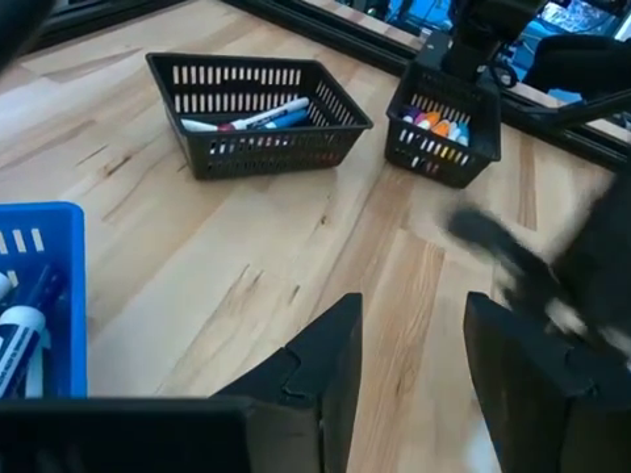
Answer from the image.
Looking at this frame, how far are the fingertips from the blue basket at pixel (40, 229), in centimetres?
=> roughly 20.3 cm
